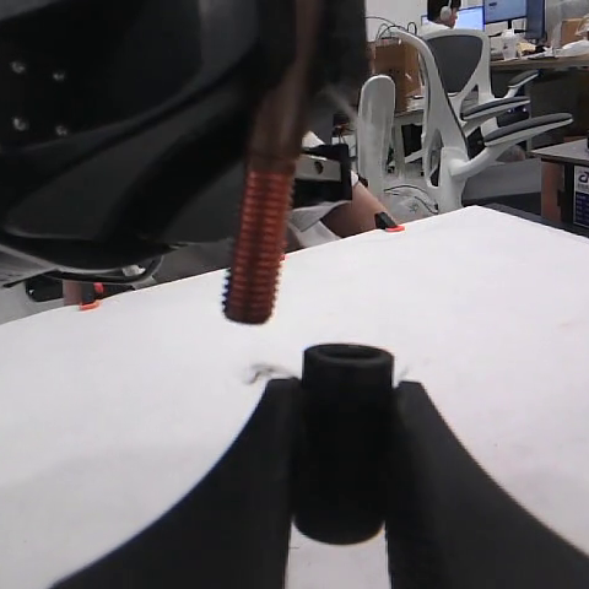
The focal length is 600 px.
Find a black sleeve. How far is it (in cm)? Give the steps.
Location: (342, 436)
Edge pixels: (333, 544), (354, 345)
Apparent span = sqrt((354 - 333)^2 + (544 - 345)^2) = 200 px
Actual span: about 3.4 cm
Depth = focal length * actual span / apparent span = 600 * 3.4 / 200 = 10.2 cm
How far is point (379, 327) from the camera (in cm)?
46.2
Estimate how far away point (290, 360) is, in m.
0.431
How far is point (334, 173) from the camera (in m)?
0.199
